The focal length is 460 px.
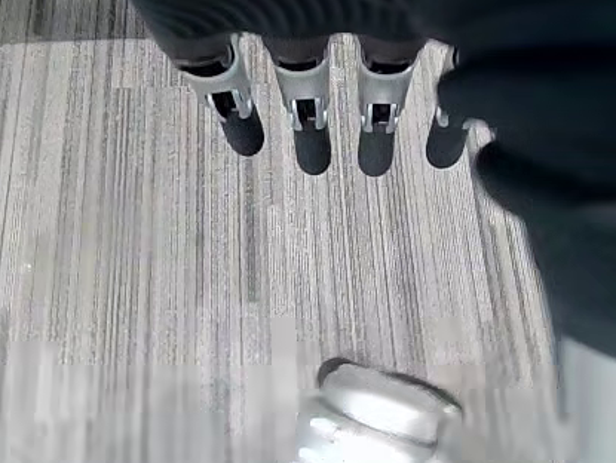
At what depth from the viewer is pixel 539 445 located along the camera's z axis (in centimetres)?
49.5

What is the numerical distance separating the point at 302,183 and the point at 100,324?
292 mm

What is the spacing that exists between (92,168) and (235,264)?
0.743 ft

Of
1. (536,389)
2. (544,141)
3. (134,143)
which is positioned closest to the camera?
(544,141)

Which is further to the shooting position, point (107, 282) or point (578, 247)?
point (107, 282)

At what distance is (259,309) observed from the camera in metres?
0.561

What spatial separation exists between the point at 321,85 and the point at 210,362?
46.0 centimetres

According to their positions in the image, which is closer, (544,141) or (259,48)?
(544,141)

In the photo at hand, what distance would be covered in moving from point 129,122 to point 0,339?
0.301 meters

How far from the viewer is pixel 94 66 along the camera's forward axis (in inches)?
26.00

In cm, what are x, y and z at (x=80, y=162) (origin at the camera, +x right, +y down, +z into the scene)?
(-28.9, -8.9, 62.5)

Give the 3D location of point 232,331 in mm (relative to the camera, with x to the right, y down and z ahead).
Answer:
(-88, 119, 557)

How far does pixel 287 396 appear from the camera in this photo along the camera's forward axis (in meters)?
0.532

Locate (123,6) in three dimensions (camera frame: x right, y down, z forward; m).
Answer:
(-0.259, -0.319, 0.682)

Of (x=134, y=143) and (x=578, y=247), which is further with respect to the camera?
(x=134, y=143)

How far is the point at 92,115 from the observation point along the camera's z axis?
64.1cm

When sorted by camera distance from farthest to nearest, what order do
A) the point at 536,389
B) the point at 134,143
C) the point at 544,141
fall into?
1. the point at 134,143
2. the point at 536,389
3. the point at 544,141

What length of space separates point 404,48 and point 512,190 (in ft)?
0.145

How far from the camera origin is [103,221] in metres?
0.603

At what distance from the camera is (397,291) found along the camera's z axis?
0.551 meters

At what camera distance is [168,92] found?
64.3cm

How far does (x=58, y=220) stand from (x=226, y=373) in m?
0.284

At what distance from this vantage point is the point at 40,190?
2.030ft
